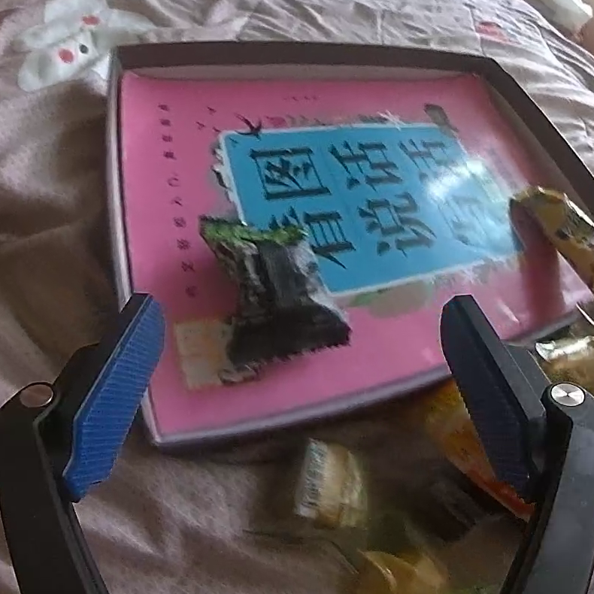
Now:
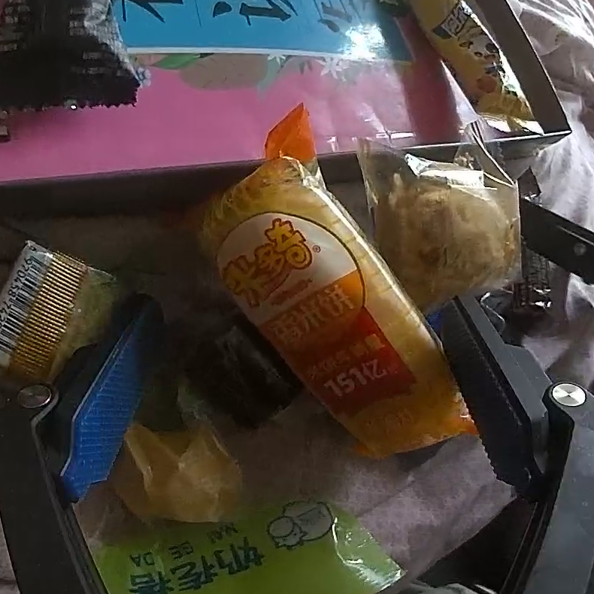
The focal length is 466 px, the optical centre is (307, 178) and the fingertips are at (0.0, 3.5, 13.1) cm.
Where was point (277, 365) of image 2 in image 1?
[476, 497]
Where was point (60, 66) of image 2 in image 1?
[297, 328]
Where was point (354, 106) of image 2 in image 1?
[490, 302]
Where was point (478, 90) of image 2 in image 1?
[592, 273]
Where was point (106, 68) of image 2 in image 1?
[328, 324]
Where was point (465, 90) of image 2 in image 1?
[581, 274]
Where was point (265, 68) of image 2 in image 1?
[426, 290]
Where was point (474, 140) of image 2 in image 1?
[578, 310]
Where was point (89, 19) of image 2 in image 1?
[311, 292]
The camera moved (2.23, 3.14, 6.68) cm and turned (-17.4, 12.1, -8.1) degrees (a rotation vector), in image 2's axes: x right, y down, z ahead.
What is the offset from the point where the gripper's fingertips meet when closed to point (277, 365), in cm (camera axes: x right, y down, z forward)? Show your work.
In image 1: (476, 497)
Lens distortion: too large to triangulate
Estimated depth ≈ 11.6 cm
Right of the camera ≈ -0.8 cm
Down from the camera ≈ 4.9 cm
From the fingertips = (right, down, depth) − fingertips = (-0.8, 4.9, 11.6) − (0.0, 3.5, 13.1) = (-0.8, 1.4, -1.5) cm
Is that point where the fingertips would close? maybe
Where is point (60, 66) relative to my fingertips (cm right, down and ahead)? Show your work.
In image 1: (297, 328)
Lens distortion: too large to triangulate
Estimated depth ≈ 11.3 cm
Right of the camera ≈ -6.8 cm
Down from the camera ≈ -3.1 cm
From the fingertips = (right, down, depth) − fingertips = (-6.8, -3.1, 11.3) − (0.0, 3.5, 13.1) = (-6.8, -6.6, -1.8) cm
Is that point where the fingertips would close? no
